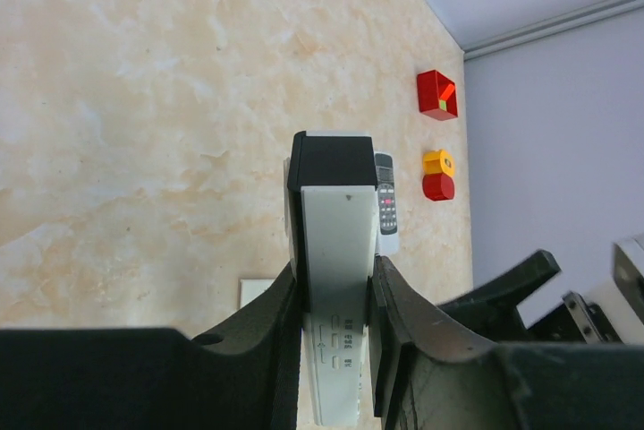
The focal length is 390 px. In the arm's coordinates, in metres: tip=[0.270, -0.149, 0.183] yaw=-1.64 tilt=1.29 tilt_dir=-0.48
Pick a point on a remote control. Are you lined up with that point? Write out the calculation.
Remote control: at (386, 197)
Going straight down, the gripper lands at: (128, 277)
Gap right in the image ≈ 0.300 m
Gap up in the image ≈ 0.114 m
Image right, in the arm's axes = (cos(yaw), sin(yaw)) = (cos(-1.64), sin(-1.64)) = (-0.069, -0.998)
Image up, in the arm's axes = (-sin(yaw), cos(yaw)) = (0.998, -0.069)
Move = gap right × image right + gap up × image up = 0.300 × (-0.069, -0.998) + 0.114 × (0.998, -0.069) = (0.093, -0.307) m
Goal = tip + move = (0.270, -0.149) + (0.093, -0.307) = (0.363, -0.456) m
Distance to move = √(0.093² + (-0.307)²) = 0.321 m
Lined up (within 0.02 m)? 0.321 ≥ 0.02, so no
